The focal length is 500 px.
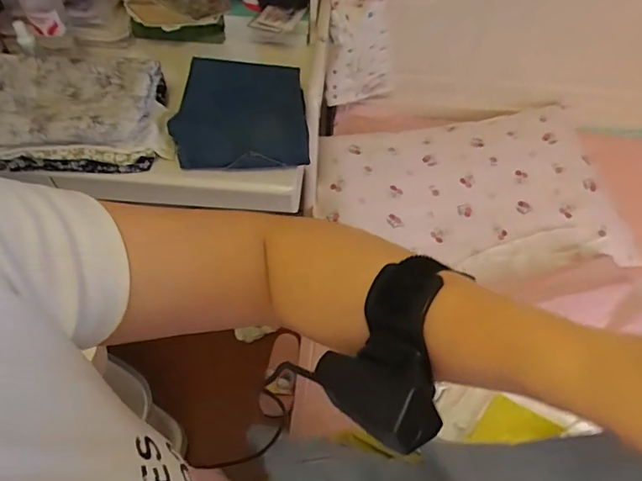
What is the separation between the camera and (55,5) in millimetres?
1000

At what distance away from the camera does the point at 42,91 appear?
913 mm

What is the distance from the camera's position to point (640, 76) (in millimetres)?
1170

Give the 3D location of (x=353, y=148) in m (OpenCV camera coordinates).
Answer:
(0.077, -0.219, 1.178)

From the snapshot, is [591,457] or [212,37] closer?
[591,457]

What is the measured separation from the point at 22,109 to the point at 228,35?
465mm

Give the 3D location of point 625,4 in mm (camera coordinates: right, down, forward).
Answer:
(637, -493, 1035)

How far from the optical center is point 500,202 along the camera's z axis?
1111mm

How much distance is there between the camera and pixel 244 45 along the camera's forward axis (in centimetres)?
113.6

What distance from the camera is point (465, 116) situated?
1328mm

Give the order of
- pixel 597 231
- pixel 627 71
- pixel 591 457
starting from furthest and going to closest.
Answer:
pixel 627 71, pixel 597 231, pixel 591 457

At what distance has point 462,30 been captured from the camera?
1141mm

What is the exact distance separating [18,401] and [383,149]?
1.052m

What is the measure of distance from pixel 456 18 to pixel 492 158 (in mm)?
326

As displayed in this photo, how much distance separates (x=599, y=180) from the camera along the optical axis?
1.115 meters

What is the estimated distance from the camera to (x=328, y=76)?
1.198 metres

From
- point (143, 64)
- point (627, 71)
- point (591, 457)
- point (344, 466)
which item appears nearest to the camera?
point (591, 457)

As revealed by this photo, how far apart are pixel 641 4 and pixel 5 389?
1278mm

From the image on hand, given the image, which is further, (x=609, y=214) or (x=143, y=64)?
(x=609, y=214)

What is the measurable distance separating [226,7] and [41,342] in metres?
1.063

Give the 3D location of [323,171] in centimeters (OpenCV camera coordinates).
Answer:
(0.7, -16.2, 117.0)

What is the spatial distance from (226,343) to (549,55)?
116.0 centimetres
